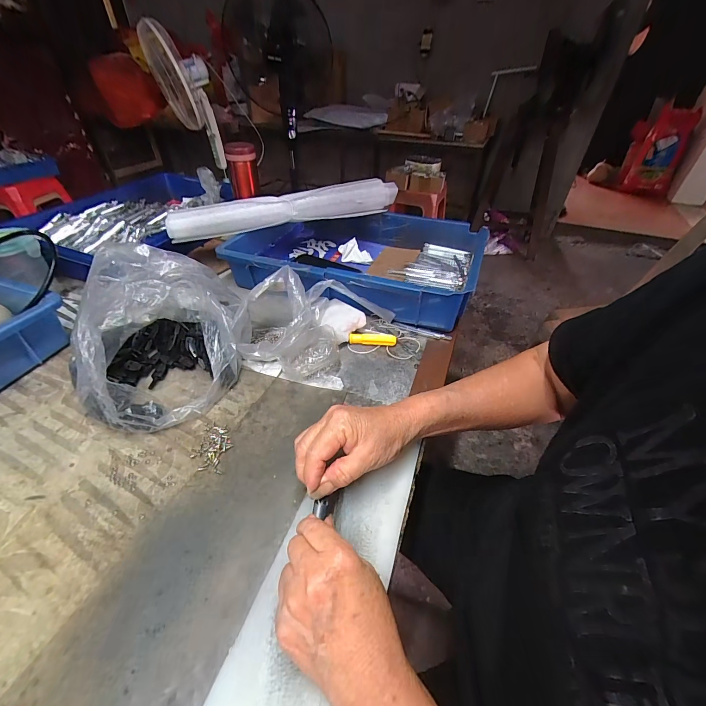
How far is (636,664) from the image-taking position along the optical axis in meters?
0.15

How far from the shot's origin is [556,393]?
0.34 meters

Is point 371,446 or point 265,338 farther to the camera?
point 265,338

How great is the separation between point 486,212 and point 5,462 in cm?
199.2

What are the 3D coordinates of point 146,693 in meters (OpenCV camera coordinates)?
(-0.139, 0.228, 0.221)

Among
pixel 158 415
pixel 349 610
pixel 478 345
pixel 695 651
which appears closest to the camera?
pixel 695 651

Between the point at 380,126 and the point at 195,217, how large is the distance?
50.47 inches

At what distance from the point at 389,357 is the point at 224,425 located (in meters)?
0.23

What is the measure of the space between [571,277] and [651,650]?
192.4cm

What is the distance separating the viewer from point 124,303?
1.299ft

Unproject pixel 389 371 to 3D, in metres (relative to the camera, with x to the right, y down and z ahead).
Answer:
(0.050, 0.025, 0.448)

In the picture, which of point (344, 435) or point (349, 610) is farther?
point (344, 435)

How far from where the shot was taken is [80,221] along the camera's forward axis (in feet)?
2.01

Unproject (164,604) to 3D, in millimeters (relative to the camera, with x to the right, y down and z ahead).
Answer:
(-148, 197, 258)

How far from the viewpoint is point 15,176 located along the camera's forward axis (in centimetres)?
127.9

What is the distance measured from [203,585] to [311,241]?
2.047 ft

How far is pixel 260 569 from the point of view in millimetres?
274

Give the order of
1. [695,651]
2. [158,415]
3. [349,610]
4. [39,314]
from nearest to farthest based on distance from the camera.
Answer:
[695,651], [349,610], [158,415], [39,314]

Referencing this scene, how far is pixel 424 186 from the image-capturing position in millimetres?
1434

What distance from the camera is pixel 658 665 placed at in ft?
0.47

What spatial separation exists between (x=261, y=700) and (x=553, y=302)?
5.696 ft

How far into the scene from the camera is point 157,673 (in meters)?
0.23
